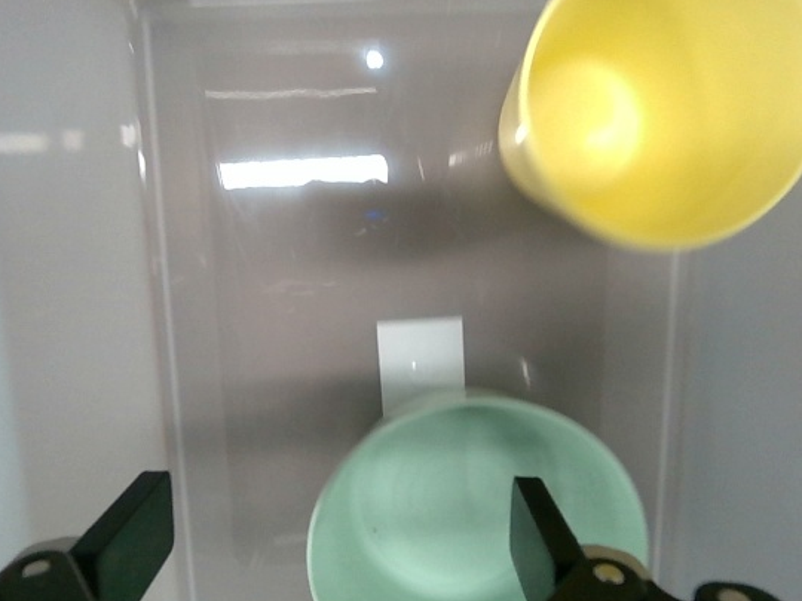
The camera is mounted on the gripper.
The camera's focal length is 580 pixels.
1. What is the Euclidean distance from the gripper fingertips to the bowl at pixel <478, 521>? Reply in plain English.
Measured at the fingertips, my distance to the bowl at pixel <478, 521> is 109mm.
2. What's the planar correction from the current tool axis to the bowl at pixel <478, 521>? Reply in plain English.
Aligning the claw with the bowl at pixel <478, 521> in gripper coordinates takes 53mm right and 46mm down.
